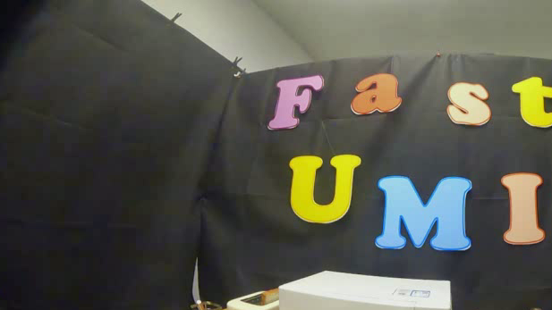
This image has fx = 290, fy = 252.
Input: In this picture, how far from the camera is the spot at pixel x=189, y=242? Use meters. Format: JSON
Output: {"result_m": 1.34}
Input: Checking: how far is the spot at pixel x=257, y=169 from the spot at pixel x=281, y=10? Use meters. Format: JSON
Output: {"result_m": 2.11}
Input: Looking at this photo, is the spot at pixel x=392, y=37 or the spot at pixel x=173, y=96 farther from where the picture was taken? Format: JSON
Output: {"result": "spot at pixel x=392, y=37"}
